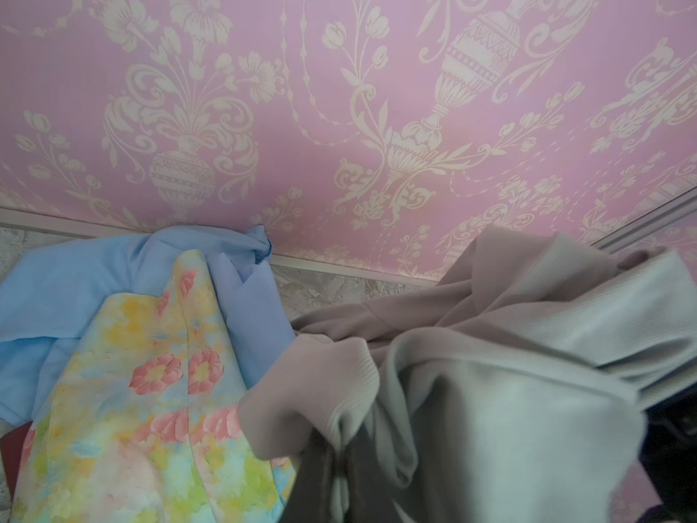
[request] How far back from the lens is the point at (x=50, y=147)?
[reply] 33.4 centimetres
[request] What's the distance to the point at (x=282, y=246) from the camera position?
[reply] 54.5 centimetres
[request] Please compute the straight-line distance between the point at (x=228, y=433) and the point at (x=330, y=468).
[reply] 25.6 centimetres
